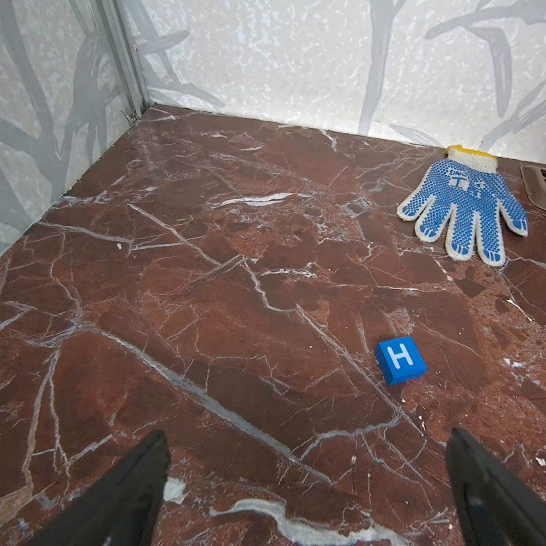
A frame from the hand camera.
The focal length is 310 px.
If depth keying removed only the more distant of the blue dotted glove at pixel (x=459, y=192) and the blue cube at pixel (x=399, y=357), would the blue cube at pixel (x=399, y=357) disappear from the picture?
No
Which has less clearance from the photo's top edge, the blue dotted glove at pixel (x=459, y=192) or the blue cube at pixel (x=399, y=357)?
The blue dotted glove
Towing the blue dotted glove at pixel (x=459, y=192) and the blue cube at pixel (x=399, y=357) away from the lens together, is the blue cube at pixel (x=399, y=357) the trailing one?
Yes
